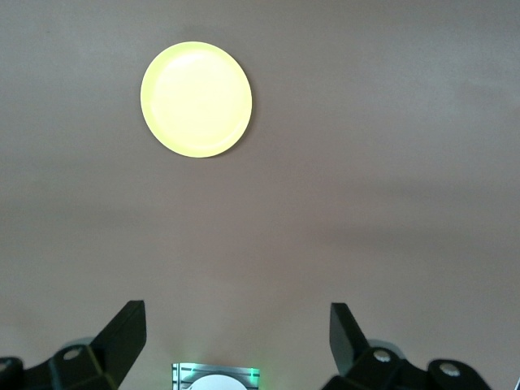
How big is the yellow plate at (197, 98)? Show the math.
Actual span ≈ 18.6 cm
Edge pixels: (196, 41), (196, 157)
Span in the image = 157 − 41 = 116 px
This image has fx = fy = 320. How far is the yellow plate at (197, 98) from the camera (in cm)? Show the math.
Distance from the camera = focal length × actual span / span in the image = 320 × 18.6 / 116 = 51.3 cm
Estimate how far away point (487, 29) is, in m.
0.50
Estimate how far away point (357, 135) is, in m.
0.55
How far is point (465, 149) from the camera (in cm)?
54.9
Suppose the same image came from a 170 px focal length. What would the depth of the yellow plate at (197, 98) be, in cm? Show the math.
Distance from the camera = focal length × actual span / span in the image = 170 × 18.6 / 116 = 27.3 cm
